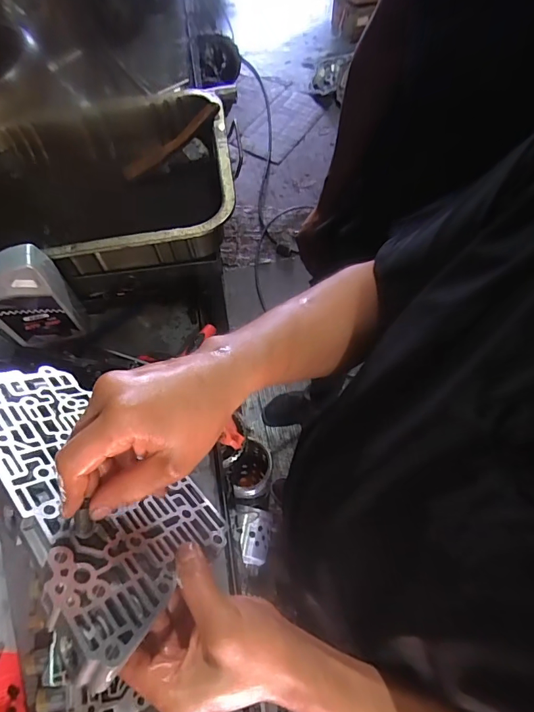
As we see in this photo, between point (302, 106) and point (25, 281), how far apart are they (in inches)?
77.32

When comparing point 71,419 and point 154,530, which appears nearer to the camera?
point 154,530

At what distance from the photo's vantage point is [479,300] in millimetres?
277

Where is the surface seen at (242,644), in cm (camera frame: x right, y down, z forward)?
(-1.6, 17.5, 26.1)

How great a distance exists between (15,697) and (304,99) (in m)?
2.38

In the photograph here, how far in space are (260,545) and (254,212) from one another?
4.296 ft

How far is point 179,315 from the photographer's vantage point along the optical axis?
0.73m

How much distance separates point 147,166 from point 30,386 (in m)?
0.54

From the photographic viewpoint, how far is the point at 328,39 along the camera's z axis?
2277 mm

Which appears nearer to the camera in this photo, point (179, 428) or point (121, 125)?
point (179, 428)

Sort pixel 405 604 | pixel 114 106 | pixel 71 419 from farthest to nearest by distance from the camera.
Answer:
pixel 114 106 > pixel 71 419 > pixel 405 604

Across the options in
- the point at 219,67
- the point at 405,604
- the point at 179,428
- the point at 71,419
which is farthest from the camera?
the point at 219,67

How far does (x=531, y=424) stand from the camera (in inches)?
9.33

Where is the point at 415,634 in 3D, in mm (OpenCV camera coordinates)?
(92, 174, 280)

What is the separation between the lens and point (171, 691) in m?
0.25

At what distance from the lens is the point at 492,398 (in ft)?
0.84

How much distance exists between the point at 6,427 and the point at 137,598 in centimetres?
16.5

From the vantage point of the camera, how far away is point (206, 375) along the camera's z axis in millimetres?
289

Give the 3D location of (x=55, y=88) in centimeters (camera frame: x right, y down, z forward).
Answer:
(-42.5, -53.5, 81.9)

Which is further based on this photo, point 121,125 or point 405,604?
point 121,125

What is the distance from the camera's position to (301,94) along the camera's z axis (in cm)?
214.1

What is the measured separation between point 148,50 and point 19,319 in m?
0.70

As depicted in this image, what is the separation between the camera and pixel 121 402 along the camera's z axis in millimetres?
248
